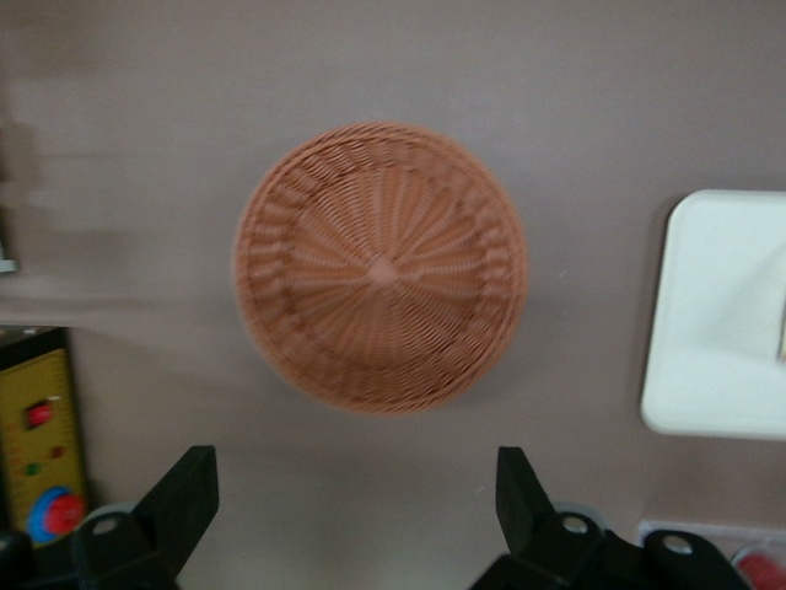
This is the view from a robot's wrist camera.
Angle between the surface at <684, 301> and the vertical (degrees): 89
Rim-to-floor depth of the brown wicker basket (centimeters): 4.8
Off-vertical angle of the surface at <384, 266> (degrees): 87
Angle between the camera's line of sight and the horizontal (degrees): 79
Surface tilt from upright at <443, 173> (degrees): 31
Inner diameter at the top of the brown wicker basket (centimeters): 27.5
